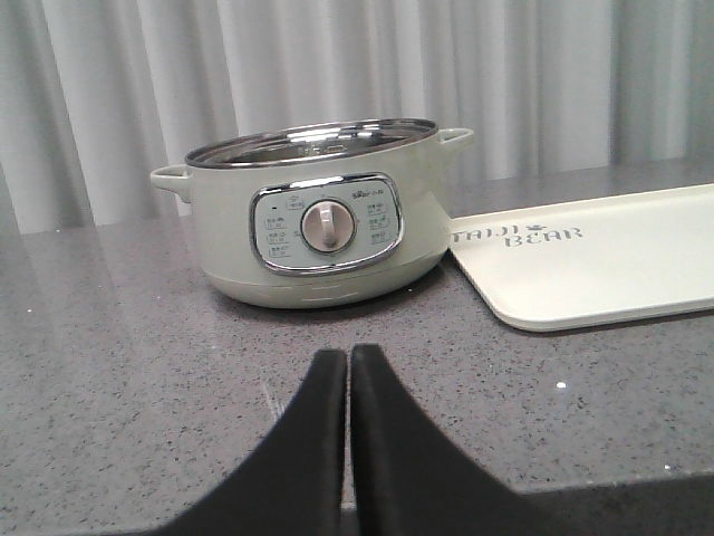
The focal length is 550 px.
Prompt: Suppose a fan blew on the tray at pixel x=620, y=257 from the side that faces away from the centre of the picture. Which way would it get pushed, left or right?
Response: left

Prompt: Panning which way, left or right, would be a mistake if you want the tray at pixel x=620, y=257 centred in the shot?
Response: left

